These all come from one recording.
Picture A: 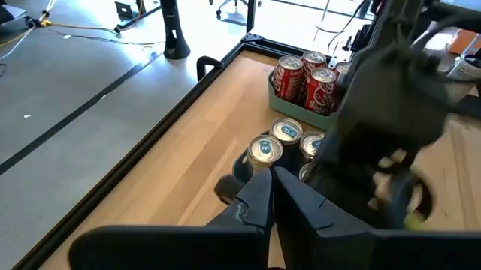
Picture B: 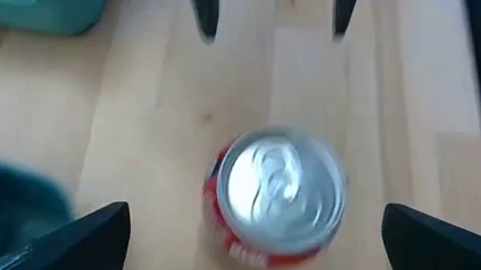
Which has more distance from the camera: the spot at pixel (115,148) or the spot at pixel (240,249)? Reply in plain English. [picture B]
Of the two, the spot at pixel (240,249) and the spot at pixel (115,148), the farther is the spot at pixel (115,148).
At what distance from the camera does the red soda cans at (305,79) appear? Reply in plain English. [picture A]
The z-distance from the camera to the red soda cans at (305,79) is 55.9 cm.
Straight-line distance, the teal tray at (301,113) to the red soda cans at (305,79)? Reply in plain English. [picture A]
A straight line from the teal tray at (301,113) to the red soda cans at (305,79) would be 8.1 cm long.
